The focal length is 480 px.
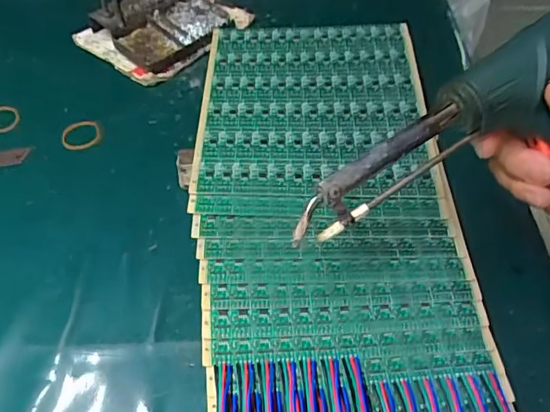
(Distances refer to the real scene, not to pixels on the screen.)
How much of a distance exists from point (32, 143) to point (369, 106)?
0.937 feet

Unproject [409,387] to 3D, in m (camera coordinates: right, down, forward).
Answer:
(0.074, 0.101, 0.257)

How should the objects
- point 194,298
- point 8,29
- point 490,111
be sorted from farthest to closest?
1. point 8,29
2. point 194,298
3. point 490,111

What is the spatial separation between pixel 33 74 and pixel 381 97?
1.117ft

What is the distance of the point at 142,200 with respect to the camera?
15.03 inches

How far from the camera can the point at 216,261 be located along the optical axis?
0.29m

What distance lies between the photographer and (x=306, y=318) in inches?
10.88

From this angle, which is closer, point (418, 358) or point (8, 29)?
point (418, 358)

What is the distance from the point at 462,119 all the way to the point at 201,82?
281mm

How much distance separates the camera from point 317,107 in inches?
14.78

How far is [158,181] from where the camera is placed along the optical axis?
0.39 meters

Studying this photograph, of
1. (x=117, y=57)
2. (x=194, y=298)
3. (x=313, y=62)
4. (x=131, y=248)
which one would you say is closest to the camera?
(x=194, y=298)

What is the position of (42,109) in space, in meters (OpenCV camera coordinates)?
(-0.215, -0.087, 0.445)

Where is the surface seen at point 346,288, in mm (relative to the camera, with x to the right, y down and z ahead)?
(43, 51, 287)

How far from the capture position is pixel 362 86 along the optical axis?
391mm

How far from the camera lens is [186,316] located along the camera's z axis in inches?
12.24

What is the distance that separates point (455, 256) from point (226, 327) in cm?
14.7

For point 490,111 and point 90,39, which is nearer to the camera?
point 490,111

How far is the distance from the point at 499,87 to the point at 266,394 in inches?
7.90

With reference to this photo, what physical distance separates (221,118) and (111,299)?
0.16 meters

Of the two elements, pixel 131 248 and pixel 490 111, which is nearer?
pixel 490 111

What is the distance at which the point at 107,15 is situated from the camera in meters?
0.51

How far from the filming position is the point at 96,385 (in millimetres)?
275
